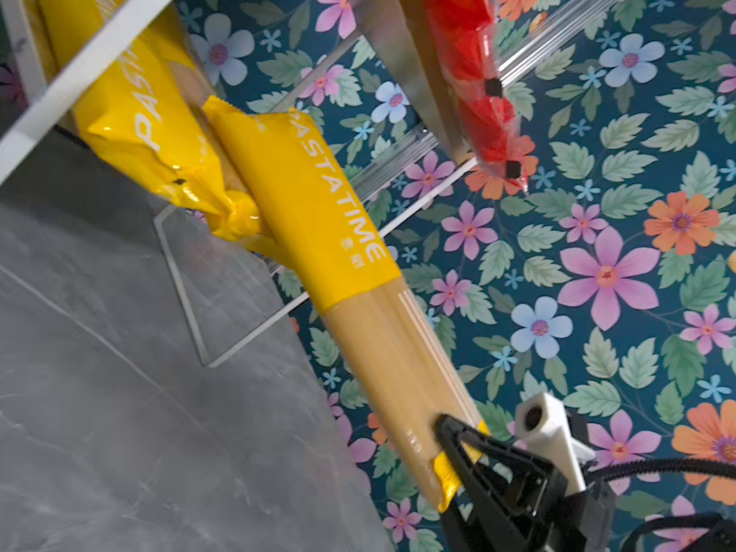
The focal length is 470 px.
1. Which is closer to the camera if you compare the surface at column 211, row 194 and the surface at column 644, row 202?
the surface at column 211, row 194
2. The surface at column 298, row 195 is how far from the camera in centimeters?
31.5 cm
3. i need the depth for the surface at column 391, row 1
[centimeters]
30.1 cm
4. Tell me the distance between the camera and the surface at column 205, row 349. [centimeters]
51.7 cm
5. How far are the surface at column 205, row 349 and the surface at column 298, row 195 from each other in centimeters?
27.5 cm
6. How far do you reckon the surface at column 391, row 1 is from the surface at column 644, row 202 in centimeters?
56.7 cm
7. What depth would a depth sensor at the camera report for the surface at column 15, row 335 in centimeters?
31.7 cm
